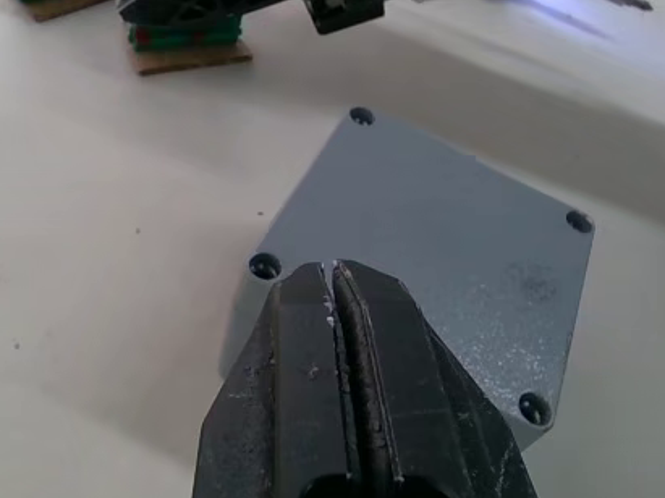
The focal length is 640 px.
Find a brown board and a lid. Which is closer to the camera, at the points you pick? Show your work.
Brown board: pixel (191, 60), depth ~ 26.4 cm
Lid: pixel (429, 235), depth ~ 15.7 cm
Comparison: 15.7 < 26.4
Closer to the camera: lid
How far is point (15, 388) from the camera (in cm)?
17.4
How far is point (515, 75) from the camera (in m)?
0.312
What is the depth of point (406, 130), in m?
0.179
